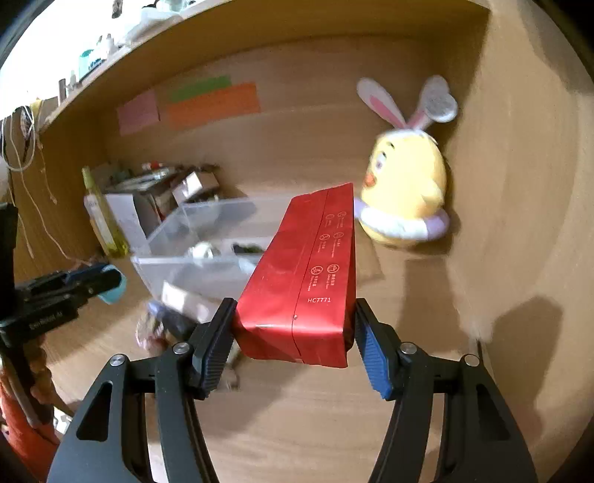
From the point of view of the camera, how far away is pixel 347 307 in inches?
3.65

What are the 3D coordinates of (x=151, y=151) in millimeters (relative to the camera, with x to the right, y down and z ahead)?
(-337, -226, 434)

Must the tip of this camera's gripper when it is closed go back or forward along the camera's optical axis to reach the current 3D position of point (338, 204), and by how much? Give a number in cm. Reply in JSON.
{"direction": "forward", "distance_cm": 3.1}

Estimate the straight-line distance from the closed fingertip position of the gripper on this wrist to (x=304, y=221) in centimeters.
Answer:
5.8

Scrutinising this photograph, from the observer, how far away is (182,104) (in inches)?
14.49

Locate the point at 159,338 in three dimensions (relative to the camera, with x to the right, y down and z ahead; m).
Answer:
(-0.158, 0.108, 0.223)

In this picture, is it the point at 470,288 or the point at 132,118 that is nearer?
the point at 470,288

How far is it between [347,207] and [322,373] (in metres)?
0.15

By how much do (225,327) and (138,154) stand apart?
0.56 meters

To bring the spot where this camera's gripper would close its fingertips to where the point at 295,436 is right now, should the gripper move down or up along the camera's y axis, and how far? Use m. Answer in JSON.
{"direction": "down", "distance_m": 0.123}

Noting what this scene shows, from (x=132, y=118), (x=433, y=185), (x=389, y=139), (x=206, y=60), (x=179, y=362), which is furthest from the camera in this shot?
(x=132, y=118)

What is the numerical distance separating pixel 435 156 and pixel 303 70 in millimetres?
262

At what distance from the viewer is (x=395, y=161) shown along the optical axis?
10.32 inches

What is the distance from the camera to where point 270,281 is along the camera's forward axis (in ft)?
0.37

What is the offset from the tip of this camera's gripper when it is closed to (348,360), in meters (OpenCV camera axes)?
(0.053, 0.076, 0.072)

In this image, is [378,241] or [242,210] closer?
[378,241]

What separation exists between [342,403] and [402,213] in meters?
0.23

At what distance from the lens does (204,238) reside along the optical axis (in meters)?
0.42

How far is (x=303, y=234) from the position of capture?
138mm

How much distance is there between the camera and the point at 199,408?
6.55 inches

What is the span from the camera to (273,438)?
0.469 feet

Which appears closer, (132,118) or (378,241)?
(378,241)

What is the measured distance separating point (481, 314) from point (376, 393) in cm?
15.9

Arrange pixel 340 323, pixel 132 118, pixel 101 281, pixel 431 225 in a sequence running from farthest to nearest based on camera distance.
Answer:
pixel 132 118
pixel 431 225
pixel 101 281
pixel 340 323

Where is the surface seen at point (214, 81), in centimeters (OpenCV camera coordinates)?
(-15.2, -31.6, 33.7)

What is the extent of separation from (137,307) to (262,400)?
0.24 m

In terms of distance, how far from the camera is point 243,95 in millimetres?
351
